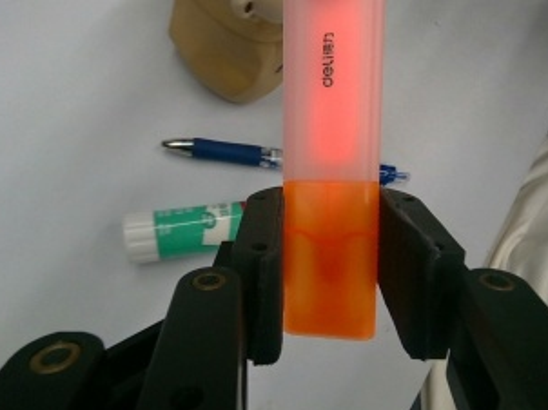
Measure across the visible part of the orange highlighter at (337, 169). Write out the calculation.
True size ≈ 2.0 cm
Endpoints: (283, 169), (372, 169)
Apparent size = 372 − 283 = 89 px
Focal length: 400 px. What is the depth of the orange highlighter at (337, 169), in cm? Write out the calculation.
Depth = focal length × true size ÷ apparent size = 400 × 2.0 ÷ 89 = 9.0 cm
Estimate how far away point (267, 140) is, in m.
0.24
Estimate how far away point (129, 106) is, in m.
0.21
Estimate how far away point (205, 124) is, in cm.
22.6
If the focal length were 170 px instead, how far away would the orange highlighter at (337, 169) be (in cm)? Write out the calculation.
Depth = focal length × true size ÷ apparent size = 170 × 2.0 ÷ 89 = 3.8 cm
